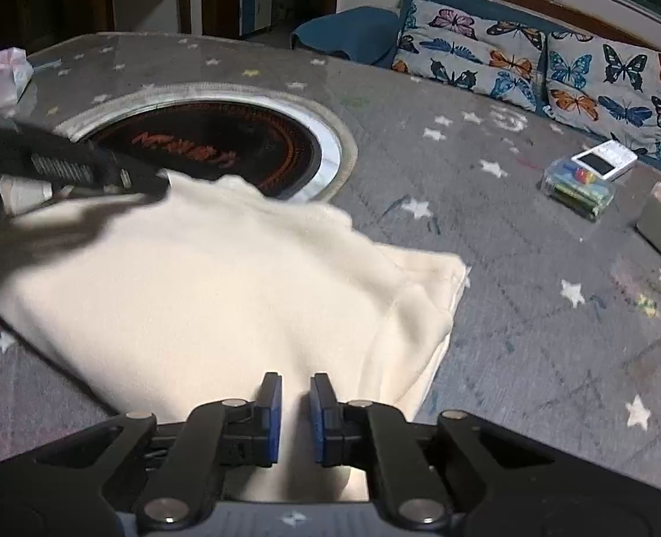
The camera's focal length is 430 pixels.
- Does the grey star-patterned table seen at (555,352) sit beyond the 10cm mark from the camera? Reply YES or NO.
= YES
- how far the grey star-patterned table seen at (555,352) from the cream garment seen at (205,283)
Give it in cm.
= 19.6
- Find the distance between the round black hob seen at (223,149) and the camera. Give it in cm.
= 36.2
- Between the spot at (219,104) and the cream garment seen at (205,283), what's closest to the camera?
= cream garment seen at (205,283)
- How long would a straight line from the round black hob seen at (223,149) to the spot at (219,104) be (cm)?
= 10.7
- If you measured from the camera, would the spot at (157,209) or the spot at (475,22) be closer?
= spot at (157,209)
